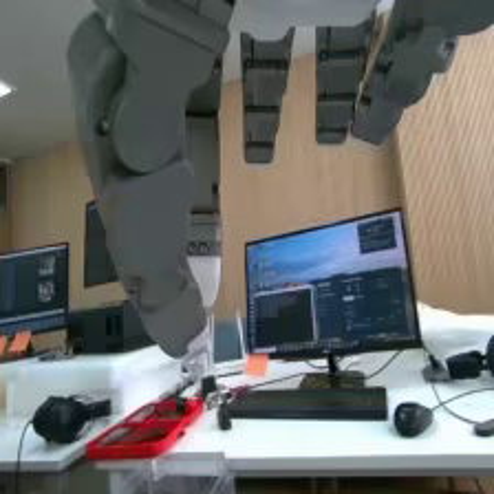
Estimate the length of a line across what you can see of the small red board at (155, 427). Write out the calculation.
Physical size ≈ 27.1 cm
Opposite edges: (106, 460), (198, 400)
Size in pixels = √((198 - 106)² + (460 - 400)²) = 110 px
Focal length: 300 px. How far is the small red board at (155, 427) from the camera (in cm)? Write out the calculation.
Distance = focal length × physical size / size in pixels = 300 × 27.1 / 110 = 73.9 cm
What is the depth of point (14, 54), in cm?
244.7
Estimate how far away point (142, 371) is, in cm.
111.3
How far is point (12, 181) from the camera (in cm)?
350.2
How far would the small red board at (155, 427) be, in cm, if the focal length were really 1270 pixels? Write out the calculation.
Distance = focal length × physical size / size in pixels = 1270 × 27.1 / 110 = 312.9 cm
